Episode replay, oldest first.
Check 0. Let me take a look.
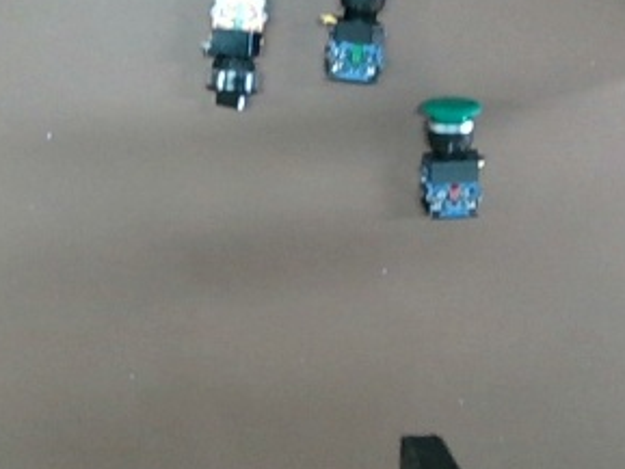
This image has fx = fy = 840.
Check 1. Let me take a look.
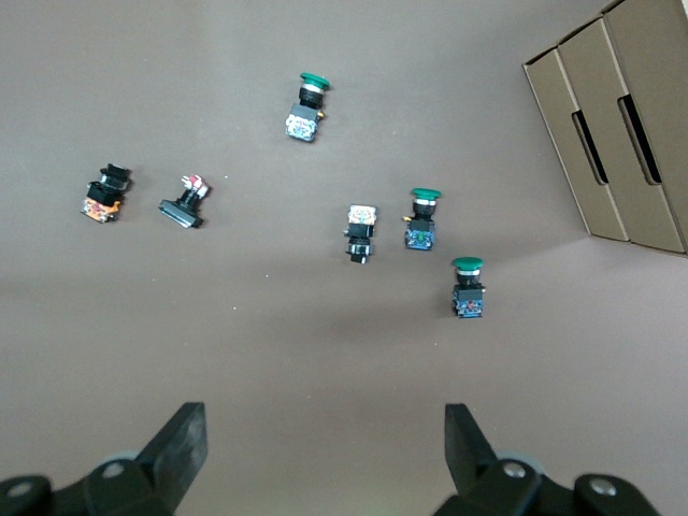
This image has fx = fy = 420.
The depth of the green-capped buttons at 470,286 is 55.5 cm.
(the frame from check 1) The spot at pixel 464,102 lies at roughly 53.1 cm from the camera.
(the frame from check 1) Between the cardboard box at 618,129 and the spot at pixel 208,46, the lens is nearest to the cardboard box at 618,129.
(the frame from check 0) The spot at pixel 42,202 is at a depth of 57.9 cm.
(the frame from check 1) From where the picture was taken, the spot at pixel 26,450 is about 64.8 cm away.
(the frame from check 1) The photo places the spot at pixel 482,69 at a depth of 52.3 cm.
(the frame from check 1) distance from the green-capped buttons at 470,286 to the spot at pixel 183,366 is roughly 42.9 cm
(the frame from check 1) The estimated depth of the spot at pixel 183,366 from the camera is 61.3 cm.
